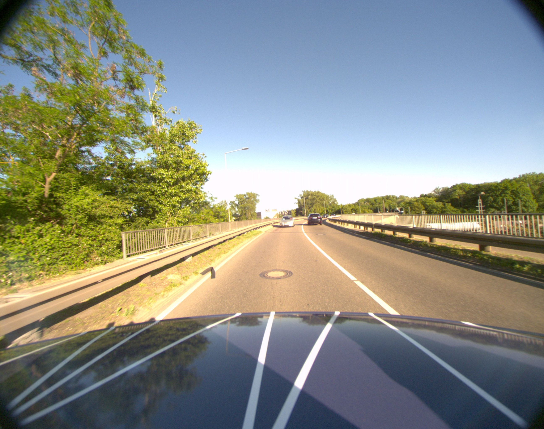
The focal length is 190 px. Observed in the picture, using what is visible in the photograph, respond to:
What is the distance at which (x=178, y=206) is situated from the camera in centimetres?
1143

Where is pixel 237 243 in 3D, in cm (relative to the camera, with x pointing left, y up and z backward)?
(200, -152, -1088)

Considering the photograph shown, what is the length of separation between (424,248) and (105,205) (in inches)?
502

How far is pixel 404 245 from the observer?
8524 millimetres

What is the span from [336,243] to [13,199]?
38.0 ft

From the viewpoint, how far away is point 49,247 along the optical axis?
5.90 meters

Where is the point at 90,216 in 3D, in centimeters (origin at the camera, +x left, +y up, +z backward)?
(655, 1, -684)

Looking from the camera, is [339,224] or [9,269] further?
[339,224]

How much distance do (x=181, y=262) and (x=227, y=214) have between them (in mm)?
15988

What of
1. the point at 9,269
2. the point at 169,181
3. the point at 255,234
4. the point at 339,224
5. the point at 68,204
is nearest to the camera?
the point at 9,269

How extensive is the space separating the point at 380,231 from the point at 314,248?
22.7ft

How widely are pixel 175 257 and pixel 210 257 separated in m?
2.52

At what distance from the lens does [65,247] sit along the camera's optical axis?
20.3ft

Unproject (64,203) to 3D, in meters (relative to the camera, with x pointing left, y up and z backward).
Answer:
(6.88, 0.43, -6.31)

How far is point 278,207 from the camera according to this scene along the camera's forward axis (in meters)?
48.3

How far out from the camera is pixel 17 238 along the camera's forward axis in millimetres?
5338

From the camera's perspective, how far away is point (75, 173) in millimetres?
7484

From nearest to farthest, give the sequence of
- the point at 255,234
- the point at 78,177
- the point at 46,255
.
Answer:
the point at 46,255
the point at 78,177
the point at 255,234

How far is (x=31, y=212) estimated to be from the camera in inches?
227

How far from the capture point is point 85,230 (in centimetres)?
703

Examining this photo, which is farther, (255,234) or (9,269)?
(255,234)

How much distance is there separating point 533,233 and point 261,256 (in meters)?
11.6

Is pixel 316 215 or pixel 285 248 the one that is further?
pixel 316 215
